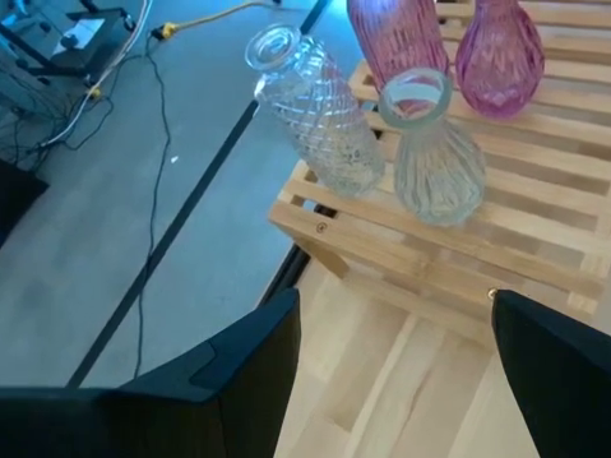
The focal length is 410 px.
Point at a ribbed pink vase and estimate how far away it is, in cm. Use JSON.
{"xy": [500, 52], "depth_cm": 26.6}
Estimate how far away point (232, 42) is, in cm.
231.1
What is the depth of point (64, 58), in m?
2.629
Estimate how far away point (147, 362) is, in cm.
157.2
